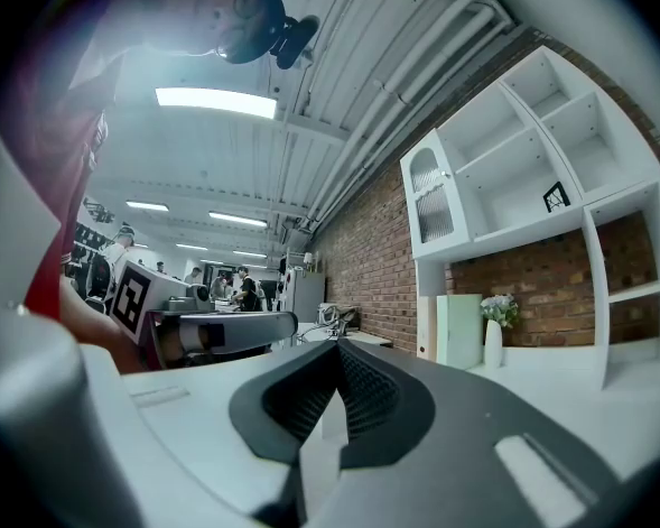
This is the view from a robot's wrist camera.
> How far into the scene is the spot at (265, 164), counting from the camera (feet)? Number only.
7.2
> i need the depth for the spot at (313, 186)
Report lengths in feet. Number only.
8.9
> Tell me whether the spot at (389, 268) is closer to the camera than the spot at (313, 177). (Y/N)
Y
> Which is farther out, the spot at (183, 243) or the spot at (301, 275)?
spot at (183, 243)
> Distance from the spot at (183, 243) to the spot at (286, 178) (feet)? Number only.
12.7
> Let me know the depth of the spot at (286, 178). Report lengths in feet. Number only.
8.3
> Measure the spot at (265, 164) to the spot at (301, 275), straight line. Report lengths in feet. Number only.
5.9
